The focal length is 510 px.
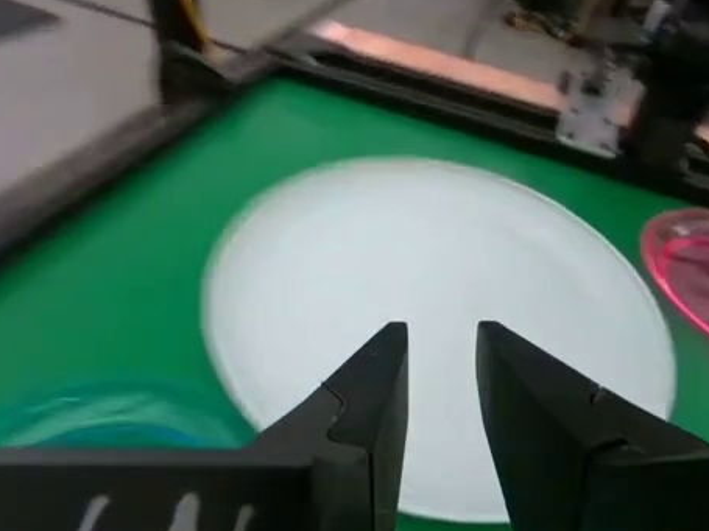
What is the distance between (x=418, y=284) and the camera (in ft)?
0.98

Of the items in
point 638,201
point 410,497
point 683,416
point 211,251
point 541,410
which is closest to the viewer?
point 541,410

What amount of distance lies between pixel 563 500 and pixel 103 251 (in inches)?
11.63

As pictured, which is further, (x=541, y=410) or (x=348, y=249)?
(x=348, y=249)

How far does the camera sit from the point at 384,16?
2.82 meters

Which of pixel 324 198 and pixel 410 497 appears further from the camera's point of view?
pixel 324 198

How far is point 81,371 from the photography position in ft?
0.81

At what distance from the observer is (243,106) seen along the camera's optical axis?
1.411 feet

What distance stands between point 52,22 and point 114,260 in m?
2.75

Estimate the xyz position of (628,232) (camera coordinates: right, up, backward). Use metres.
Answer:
(0.201, 0.024, -0.354)

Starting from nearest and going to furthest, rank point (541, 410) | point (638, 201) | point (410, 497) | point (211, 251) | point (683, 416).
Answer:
point (541, 410) → point (410, 497) → point (683, 416) → point (211, 251) → point (638, 201)

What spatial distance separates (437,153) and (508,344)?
13.04 inches

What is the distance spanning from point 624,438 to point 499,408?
3.3 cm

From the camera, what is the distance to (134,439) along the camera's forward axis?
0.734ft

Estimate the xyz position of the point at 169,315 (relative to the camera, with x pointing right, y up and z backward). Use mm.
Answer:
(-97, -26, -273)

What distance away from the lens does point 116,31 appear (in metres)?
2.47

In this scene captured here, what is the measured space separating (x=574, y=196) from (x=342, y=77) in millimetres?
230

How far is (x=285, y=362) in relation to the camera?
9.87 inches

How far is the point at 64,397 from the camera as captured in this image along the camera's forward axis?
0.24 m

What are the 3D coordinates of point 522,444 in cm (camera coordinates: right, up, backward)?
(2.7, -2.8, -7.8)

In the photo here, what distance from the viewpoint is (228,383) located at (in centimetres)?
24.3

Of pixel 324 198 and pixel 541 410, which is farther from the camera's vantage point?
pixel 324 198

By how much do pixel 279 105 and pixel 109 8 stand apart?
9.048 ft
